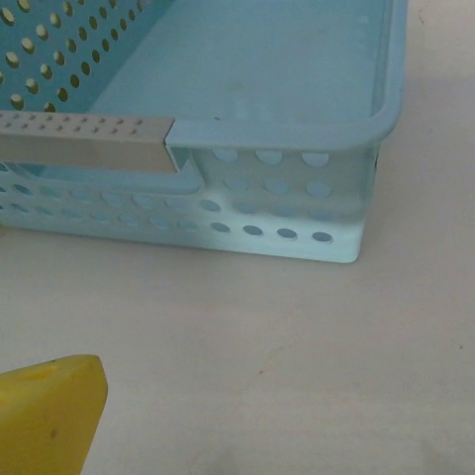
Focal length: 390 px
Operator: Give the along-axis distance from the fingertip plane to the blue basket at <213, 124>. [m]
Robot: Estimated 0.044 m.
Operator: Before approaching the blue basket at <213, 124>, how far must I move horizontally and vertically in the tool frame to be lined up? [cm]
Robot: The gripper should go 2.4 cm left and 5.1 cm up.
